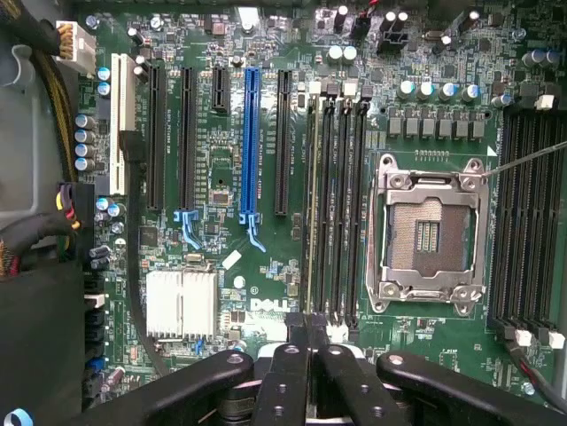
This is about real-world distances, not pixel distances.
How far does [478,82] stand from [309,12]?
0.386 ft

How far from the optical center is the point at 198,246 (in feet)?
0.715

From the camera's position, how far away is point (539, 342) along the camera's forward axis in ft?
0.713

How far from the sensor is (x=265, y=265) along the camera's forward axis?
0.763ft

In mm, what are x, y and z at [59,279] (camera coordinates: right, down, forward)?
(-124, 34, 192)

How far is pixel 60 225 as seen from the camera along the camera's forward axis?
0.582 feet

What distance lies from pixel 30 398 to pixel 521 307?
0.955 ft

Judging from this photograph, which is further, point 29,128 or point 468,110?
point 468,110

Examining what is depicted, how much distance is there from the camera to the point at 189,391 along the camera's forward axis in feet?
0.276

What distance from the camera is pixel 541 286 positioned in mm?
227

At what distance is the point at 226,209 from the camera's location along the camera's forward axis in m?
0.231

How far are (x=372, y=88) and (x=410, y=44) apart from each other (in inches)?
1.83

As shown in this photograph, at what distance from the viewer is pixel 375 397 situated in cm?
8.0

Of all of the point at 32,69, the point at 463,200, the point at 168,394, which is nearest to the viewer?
the point at 168,394

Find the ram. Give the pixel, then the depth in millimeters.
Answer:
(312, 204), 228 millimeters

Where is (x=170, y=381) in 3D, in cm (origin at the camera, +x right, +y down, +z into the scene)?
(-2.8, 4.2, 8.8)

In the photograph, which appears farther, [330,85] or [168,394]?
[330,85]

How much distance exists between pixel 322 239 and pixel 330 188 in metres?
0.033
